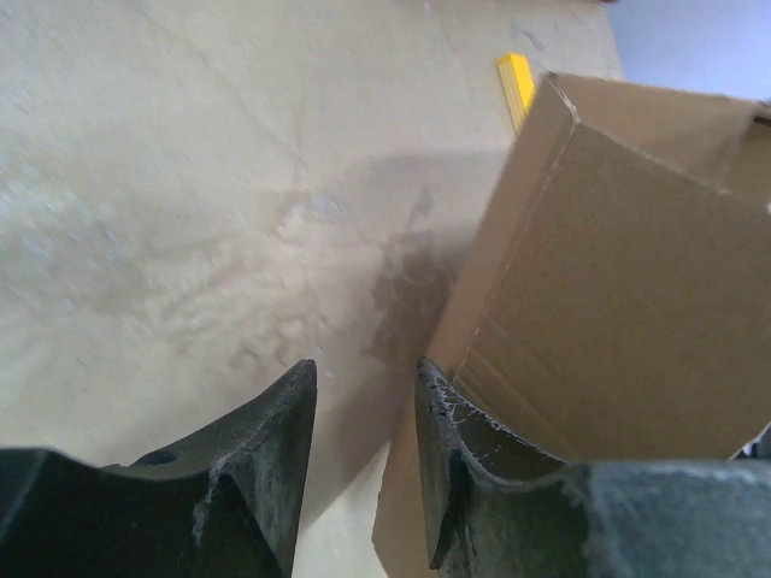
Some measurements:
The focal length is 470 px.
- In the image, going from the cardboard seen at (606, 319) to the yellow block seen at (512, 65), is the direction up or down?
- Up.
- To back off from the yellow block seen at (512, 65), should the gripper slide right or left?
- Left.
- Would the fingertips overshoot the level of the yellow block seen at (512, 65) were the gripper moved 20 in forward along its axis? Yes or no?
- Yes.
